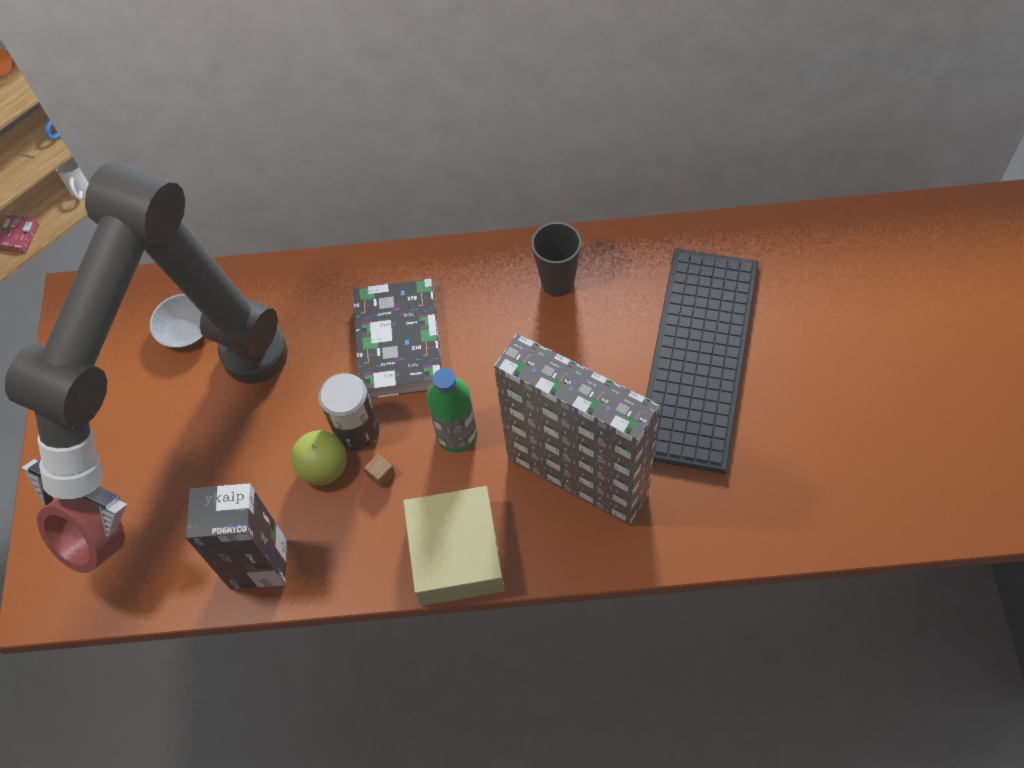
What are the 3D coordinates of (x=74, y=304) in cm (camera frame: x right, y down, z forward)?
(-49.8, -9.0, 131.9)

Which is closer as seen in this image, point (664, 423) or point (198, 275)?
point (198, 275)

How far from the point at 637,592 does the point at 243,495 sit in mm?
538

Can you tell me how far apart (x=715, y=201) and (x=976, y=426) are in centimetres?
82.9

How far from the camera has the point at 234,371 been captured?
1712 millimetres

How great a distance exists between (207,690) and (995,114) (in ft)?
6.404

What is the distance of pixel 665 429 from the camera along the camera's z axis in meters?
1.648

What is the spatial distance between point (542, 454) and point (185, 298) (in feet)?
2.077

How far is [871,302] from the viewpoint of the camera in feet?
5.716

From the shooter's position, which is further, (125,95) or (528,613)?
(528,613)

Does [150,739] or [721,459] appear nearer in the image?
[721,459]

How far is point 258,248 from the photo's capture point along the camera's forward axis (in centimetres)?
232.7

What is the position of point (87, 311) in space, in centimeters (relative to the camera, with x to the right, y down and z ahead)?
(-48.3, -8.2, 131.9)

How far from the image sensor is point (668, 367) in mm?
1691

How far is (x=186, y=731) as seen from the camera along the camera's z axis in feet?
7.996

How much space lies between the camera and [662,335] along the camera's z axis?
5.643ft

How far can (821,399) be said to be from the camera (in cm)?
167.1
